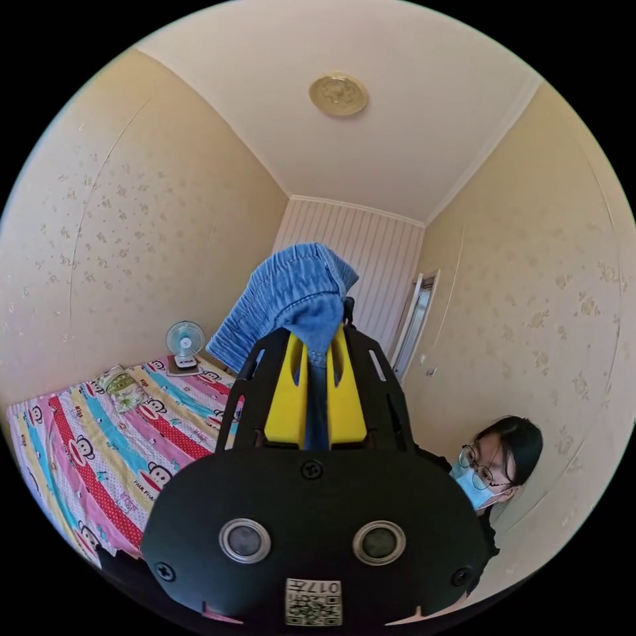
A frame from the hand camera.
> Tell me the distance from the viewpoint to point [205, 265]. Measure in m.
About 1.60 m from the camera.
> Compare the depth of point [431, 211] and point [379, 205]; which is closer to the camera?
Point [431, 211] is nearer the lens.
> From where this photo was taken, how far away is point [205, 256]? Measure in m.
I'd say 1.56 m.
